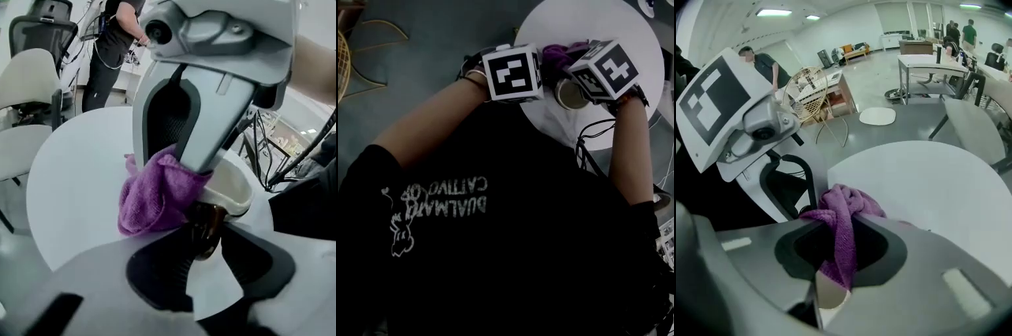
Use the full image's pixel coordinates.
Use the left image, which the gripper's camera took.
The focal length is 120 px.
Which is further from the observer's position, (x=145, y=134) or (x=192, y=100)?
(x=145, y=134)

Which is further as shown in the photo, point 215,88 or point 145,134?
point 145,134

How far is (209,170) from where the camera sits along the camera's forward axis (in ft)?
0.30

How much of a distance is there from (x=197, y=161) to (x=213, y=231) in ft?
0.17

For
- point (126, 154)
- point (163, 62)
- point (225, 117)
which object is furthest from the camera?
point (126, 154)

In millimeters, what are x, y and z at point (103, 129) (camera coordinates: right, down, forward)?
(-133, -75, 236)

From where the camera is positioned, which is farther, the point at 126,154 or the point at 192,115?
the point at 126,154

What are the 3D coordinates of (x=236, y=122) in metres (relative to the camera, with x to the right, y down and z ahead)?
(0.044, -0.031, 0.067)

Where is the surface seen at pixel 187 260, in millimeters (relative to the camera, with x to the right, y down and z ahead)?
(9, 60, 65)

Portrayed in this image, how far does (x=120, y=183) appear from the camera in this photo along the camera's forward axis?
6.44 inches

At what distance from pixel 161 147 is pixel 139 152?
23mm

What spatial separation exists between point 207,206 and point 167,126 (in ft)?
0.27

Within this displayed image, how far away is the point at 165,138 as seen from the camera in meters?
0.12

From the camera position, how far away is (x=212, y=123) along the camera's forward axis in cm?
7.6

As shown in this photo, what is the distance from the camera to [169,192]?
0.323 ft

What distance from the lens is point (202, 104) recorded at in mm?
78

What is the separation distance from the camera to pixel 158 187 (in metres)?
0.10

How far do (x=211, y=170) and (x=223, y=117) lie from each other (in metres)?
0.04

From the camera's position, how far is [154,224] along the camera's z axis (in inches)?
3.90

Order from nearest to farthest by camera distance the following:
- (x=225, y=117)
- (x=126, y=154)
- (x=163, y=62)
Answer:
1. (x=225, y=117)
2. (x=163, y=62)
3. (x=126, y=154)

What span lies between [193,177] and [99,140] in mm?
194

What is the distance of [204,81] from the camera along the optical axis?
2.91 inches
